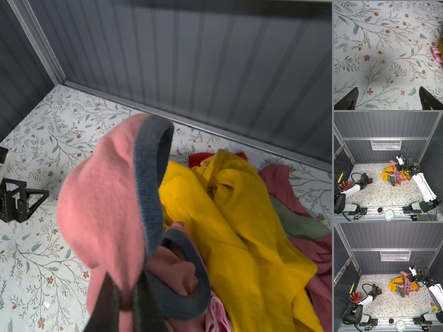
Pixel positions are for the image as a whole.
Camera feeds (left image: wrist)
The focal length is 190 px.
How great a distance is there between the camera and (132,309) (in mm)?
67

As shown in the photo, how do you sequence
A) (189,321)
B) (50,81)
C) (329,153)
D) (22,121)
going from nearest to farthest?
(189,321)
(329,153)
(22,121)
(50,81)

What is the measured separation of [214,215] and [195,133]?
31.7 cm

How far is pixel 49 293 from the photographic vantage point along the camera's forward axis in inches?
14.95

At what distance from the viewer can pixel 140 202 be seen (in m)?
0.080

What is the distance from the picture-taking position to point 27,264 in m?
0.404

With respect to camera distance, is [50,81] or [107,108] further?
[50,81]

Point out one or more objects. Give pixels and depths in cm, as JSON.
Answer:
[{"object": "cloth", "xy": [100, 201], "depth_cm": 7.7}]

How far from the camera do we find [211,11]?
1.262 feet

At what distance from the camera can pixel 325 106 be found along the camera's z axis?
17.84 inches

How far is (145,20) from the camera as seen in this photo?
1.451ft

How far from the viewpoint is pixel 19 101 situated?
0.636 metres

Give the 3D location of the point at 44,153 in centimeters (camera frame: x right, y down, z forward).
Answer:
(-41.2, -3.9, 56.0)

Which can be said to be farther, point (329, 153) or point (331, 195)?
point (329, 153)

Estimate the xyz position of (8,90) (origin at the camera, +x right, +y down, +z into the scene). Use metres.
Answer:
(-0.587, -0.268, 0.586)

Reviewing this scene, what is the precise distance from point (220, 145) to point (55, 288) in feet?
1.764

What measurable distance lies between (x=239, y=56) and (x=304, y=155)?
0.301 m

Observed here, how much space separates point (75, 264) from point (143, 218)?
438 mm
